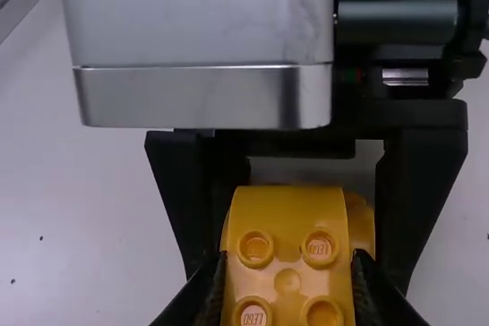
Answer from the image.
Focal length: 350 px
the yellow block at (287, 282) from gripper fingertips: 0.8 cm
